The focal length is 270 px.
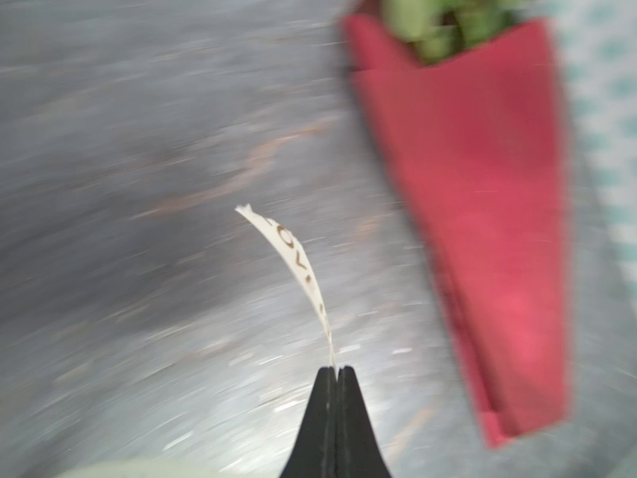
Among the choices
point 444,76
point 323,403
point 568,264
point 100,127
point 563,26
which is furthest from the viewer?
point 563,26

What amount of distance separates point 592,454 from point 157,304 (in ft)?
1.611

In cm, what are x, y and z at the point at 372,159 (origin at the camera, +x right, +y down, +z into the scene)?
(5.6, -7.7, 26.9)

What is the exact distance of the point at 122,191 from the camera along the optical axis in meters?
0.201

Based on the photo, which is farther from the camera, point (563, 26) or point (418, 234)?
point (563, 26)

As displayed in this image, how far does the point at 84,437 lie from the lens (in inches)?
6.97

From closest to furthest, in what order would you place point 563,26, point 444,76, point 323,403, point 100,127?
point 323,403, point 100,127, point 444,76, point 563,26

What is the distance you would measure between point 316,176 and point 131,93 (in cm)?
15.5

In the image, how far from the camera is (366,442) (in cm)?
6.3

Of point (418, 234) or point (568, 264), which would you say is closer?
point (418, 234)

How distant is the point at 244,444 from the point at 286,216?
6.38 inches

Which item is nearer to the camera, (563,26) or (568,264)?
(568,264)

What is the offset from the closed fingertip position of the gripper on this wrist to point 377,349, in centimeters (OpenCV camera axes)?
(4.9, 4.5, 14.6)

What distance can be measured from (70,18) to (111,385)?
9.76 inches

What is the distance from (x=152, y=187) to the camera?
0.680ft

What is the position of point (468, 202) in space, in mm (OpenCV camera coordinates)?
(156, -36, 266)

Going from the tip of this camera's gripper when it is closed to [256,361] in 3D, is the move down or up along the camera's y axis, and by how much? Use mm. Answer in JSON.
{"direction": "down", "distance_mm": 40}

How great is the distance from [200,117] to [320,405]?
0.225 m

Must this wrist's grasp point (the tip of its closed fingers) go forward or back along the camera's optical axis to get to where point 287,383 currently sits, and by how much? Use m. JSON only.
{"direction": "forward", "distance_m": 0.120}

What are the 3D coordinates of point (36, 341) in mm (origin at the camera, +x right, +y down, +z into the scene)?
(-171, 58, 177)

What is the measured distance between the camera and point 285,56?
0.257 metres

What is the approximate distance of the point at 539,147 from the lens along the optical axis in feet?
0.913

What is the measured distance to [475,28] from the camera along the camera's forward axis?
30.1cm

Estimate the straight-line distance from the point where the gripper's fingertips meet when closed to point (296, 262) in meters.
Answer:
0.044

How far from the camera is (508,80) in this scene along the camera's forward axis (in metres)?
0.283

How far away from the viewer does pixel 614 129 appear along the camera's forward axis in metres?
0.393

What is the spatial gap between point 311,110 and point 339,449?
252 mm
